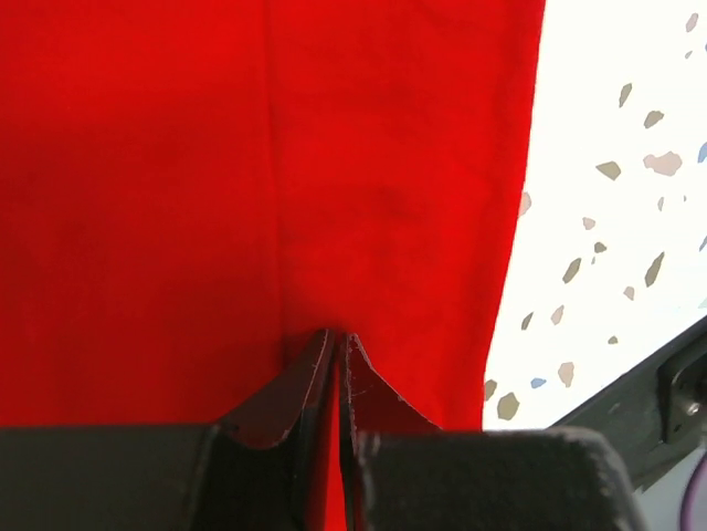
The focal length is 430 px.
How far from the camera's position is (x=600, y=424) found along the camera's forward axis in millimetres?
258

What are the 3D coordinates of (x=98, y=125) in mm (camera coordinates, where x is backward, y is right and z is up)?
(-104, -64, 35)

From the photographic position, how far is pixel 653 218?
21.5 centimetres

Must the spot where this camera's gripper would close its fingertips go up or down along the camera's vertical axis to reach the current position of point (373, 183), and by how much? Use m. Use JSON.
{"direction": "up", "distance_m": 0.052}

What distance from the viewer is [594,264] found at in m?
0.21

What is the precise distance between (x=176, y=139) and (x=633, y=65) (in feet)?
0.58

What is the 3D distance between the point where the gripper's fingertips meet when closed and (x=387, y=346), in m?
0.02

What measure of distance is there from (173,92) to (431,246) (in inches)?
3.70

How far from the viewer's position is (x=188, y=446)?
0.107 ft

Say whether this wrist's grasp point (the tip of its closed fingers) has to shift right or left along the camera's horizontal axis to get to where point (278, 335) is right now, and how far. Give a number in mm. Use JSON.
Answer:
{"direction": "left", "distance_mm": 19}

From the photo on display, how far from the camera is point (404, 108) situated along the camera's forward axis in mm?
135

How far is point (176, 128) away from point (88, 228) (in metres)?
0.03

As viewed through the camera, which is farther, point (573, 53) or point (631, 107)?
point (631, 107)

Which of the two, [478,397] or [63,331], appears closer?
[63,331]

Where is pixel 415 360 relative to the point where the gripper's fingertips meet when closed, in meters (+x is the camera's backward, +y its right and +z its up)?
(-0.020, 0.030, -0.011)

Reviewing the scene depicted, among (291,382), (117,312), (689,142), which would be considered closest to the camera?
(291,382)

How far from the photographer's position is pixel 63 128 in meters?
0.10

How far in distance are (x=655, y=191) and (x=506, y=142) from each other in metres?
0.11

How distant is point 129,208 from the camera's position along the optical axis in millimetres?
114

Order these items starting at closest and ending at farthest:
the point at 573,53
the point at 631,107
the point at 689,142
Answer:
the point at 573,53
the point at 631,107
the point at 689,142

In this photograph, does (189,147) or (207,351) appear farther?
(207,351)

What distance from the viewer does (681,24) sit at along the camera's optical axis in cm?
17.7

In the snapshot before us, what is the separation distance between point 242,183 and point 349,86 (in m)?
0.04

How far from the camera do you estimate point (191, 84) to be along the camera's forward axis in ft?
0.36

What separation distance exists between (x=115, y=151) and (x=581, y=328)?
0.22 m

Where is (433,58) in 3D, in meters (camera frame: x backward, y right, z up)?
(-0.133, 0.023, 0.065)

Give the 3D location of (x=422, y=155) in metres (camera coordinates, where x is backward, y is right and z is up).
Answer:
(-0.143, 0.020, 0.038)
